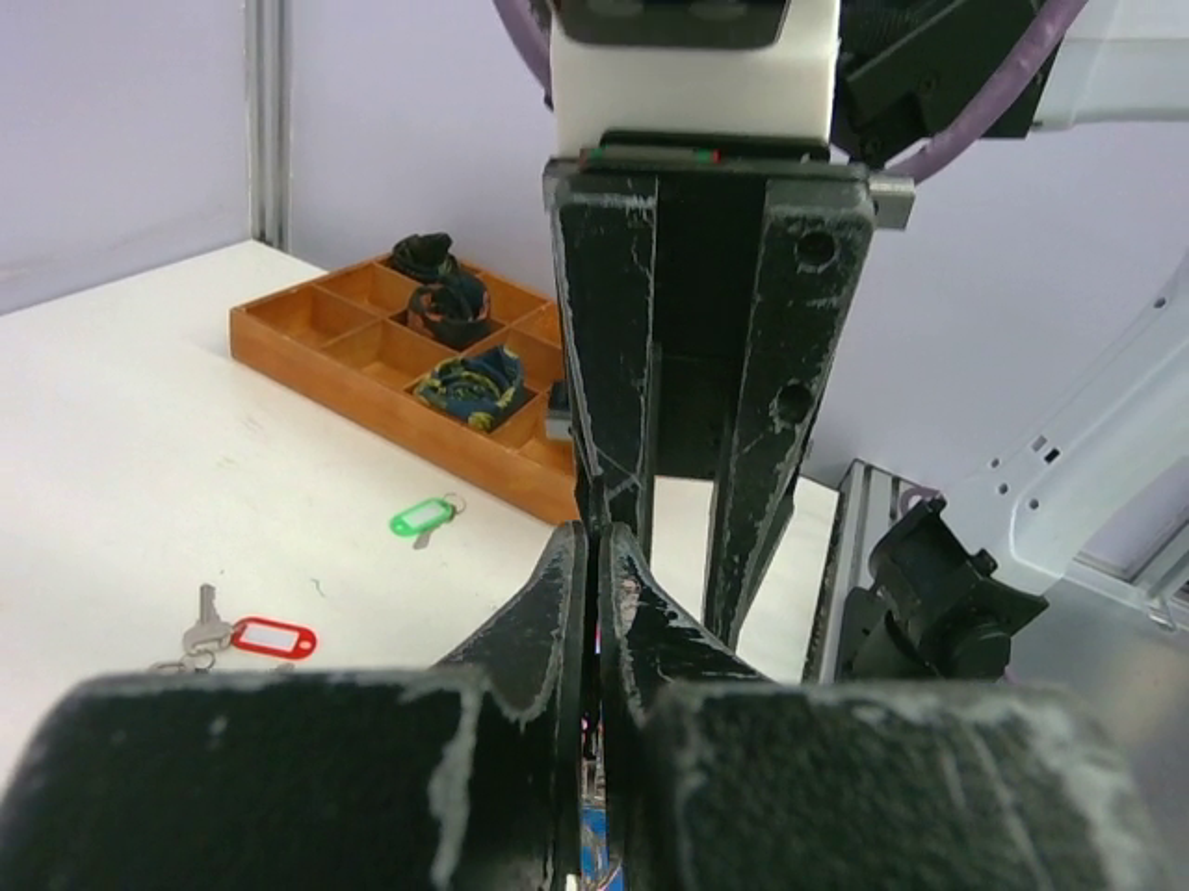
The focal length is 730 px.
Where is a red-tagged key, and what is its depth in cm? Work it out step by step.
Pixel: (257, 635)
Endpoints: (234, 630), (314, 646)
Span in the image = √((314 − 234)² + (646 − 630)²) = 82 px
True span ≈ 4.6 cm
Depth = focal length × true span ÷ span in the image = 730 × 4.6 ÷ 82 = 41.0 cm
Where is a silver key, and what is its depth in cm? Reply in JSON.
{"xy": [209, 635], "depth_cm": 40.9}
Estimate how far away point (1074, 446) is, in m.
0.37
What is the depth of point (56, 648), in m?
0.38
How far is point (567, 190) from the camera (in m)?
0.14
